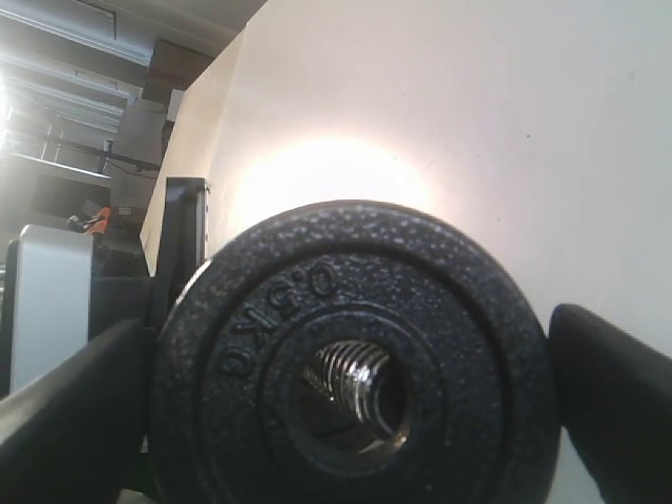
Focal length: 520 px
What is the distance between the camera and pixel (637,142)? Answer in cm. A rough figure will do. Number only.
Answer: 15
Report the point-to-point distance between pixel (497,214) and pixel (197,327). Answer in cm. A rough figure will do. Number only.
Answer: 14
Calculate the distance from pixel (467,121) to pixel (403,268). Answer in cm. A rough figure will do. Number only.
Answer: 15
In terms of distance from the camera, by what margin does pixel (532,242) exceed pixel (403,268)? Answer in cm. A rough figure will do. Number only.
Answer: 8
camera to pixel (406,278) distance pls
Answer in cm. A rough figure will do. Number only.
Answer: 10
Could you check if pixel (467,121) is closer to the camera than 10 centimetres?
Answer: No
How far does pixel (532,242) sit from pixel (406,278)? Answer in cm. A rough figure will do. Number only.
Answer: 10
